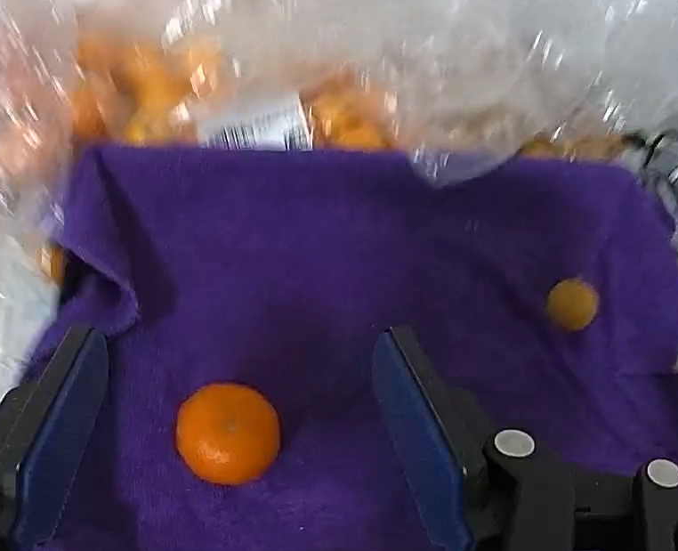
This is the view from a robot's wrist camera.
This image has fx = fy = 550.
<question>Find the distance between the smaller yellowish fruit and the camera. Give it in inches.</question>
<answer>About 10.5in.</answer>
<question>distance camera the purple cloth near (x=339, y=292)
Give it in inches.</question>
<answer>About 10.4in.</answer>
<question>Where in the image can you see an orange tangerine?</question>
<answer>(x=228, y=432)</answer>
